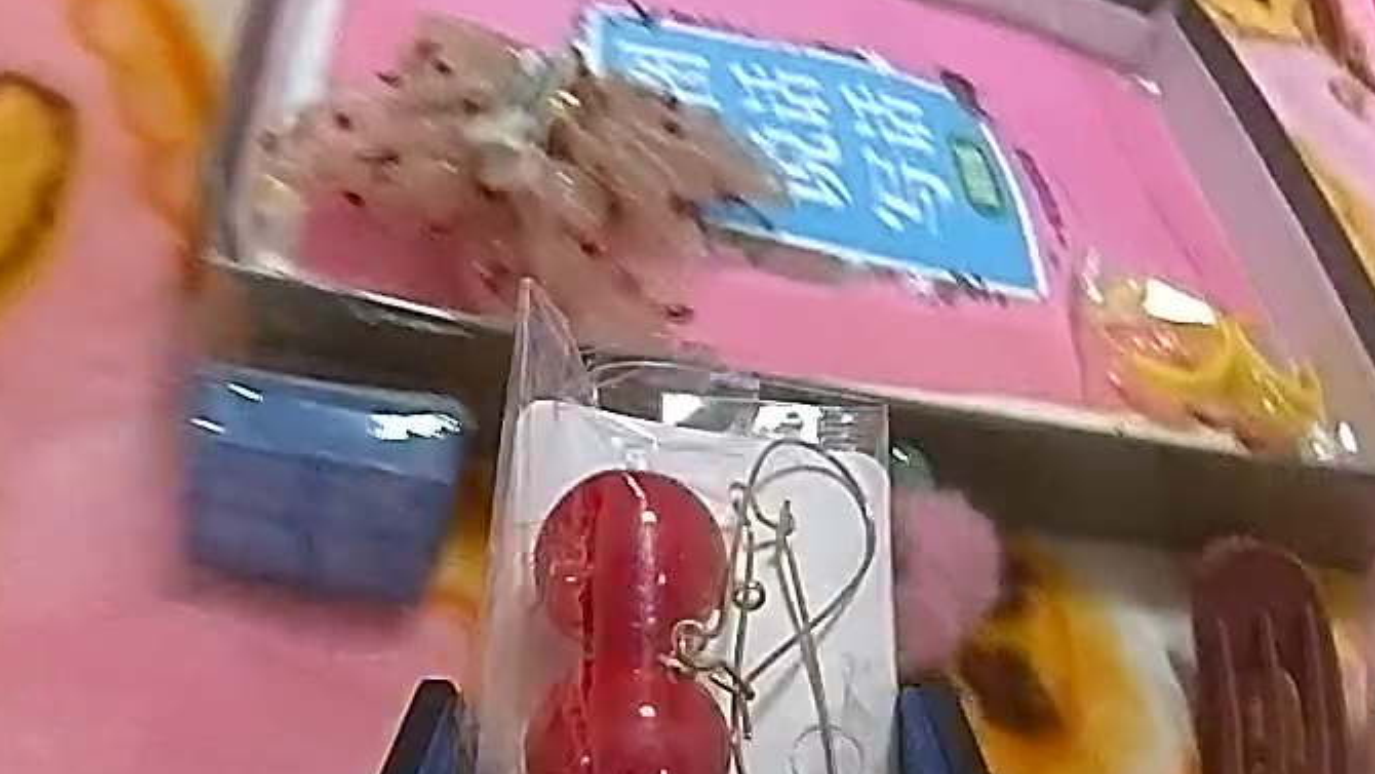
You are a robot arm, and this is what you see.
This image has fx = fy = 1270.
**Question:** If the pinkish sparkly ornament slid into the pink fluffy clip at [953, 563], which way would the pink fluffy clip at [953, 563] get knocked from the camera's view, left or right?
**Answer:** Right

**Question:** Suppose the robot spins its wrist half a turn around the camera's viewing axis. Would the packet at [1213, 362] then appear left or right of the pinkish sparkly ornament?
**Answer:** Left

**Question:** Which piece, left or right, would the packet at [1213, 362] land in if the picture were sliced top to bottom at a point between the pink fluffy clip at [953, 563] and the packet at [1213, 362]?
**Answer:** Right

